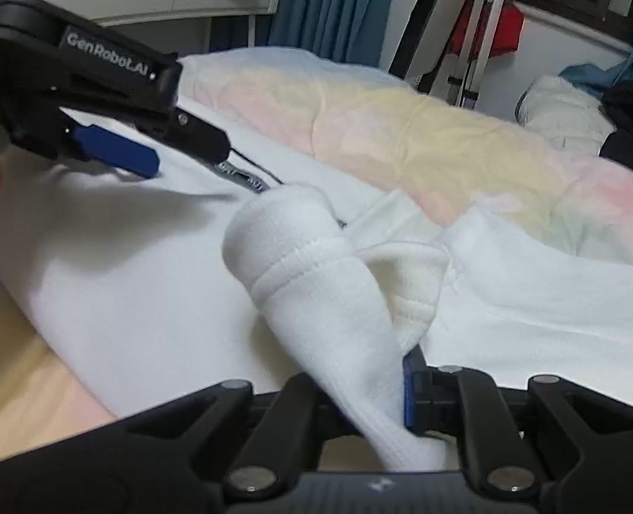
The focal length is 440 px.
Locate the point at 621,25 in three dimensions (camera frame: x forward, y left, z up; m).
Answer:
(1.223, -1.126, 0.895)

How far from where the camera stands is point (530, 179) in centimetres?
42.6

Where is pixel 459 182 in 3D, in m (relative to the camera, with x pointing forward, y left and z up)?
(0.423, -0.142, 0.075)

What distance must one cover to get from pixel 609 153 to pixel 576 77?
18.40 inches

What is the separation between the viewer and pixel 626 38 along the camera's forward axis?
1.217m

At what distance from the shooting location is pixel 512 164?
44.7 cm

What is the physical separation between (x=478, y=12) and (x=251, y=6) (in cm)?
104.0

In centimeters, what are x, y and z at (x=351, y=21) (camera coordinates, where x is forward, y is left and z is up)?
(172.2, -12.3, 101.5)

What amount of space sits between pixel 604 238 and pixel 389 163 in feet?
0.760

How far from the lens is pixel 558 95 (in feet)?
3.512

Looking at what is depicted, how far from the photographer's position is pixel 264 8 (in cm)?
184.3

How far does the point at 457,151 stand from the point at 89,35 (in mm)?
417

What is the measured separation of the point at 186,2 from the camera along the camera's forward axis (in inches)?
58.26

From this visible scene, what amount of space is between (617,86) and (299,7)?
1.389 metres

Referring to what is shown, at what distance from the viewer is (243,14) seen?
1.759 meters

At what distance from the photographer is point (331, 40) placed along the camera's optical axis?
178.2 centimetres

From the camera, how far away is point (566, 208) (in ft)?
1.220

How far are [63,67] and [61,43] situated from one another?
0.010 m
